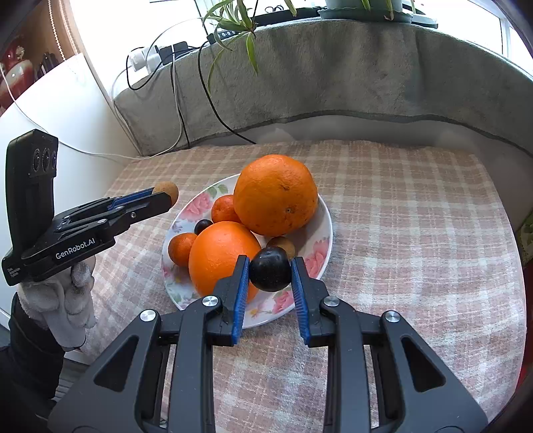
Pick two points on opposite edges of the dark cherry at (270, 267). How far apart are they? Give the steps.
Physical size ≈ 2.7 cm
Edge pixels: (270, 246), (270, 291)
Size in the image = 291 - 246 = 45 px
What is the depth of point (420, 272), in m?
0.147
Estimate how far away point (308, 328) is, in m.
0.065
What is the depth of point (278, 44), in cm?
22.3
